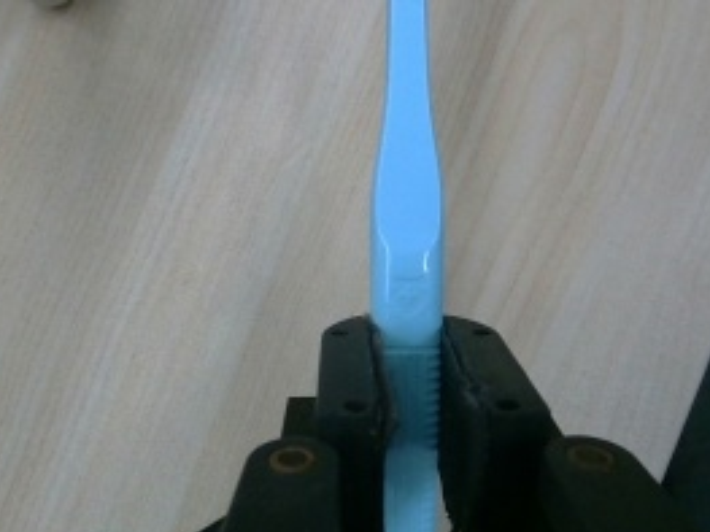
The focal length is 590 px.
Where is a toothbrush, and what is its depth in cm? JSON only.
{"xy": [408, 184], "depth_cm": 8.9}
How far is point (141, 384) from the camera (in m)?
0.150
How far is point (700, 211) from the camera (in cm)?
15.0
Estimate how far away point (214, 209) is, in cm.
15.0
